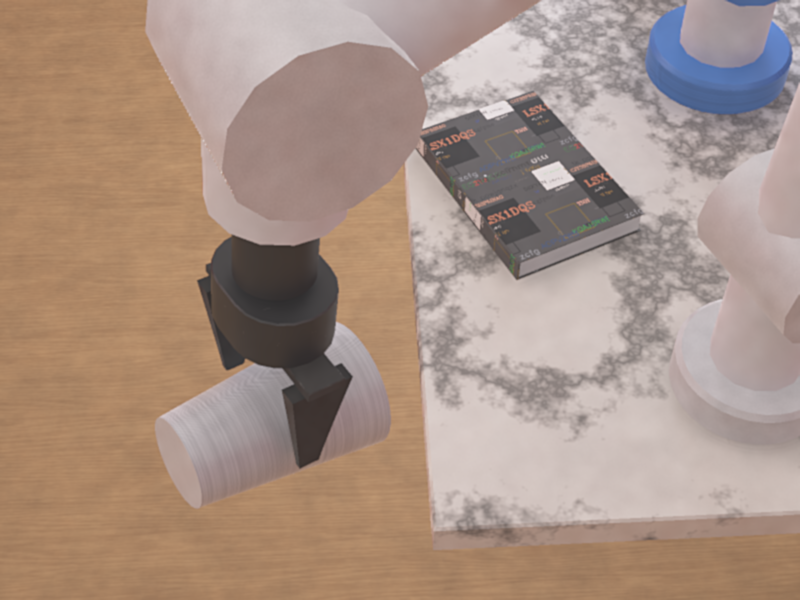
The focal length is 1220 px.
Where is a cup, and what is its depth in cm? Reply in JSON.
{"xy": [256, 431], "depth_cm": 64.0}
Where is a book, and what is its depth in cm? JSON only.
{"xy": [528, 184], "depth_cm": 102.0}
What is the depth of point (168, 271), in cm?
193.5
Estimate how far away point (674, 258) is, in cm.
99.4
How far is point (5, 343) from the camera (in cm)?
184.1
